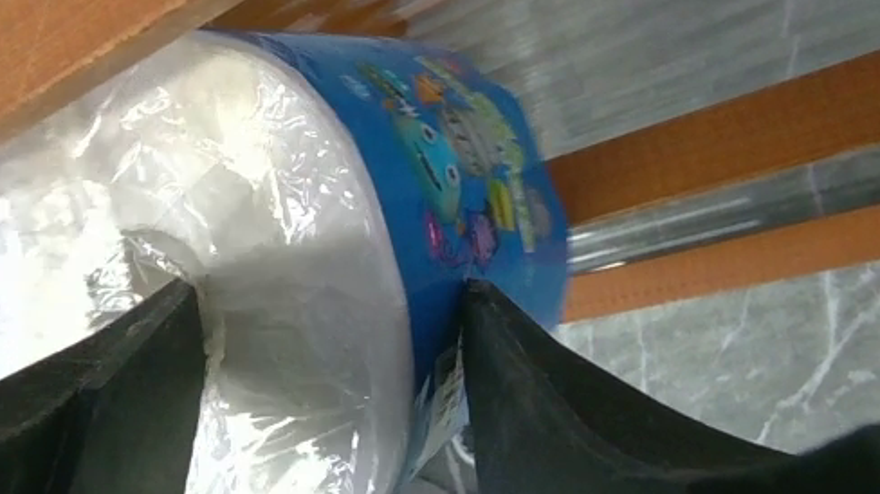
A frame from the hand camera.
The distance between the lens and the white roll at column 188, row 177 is 5.4 inches.
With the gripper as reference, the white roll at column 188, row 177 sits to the left.
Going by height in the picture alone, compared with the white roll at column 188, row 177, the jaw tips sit lower.
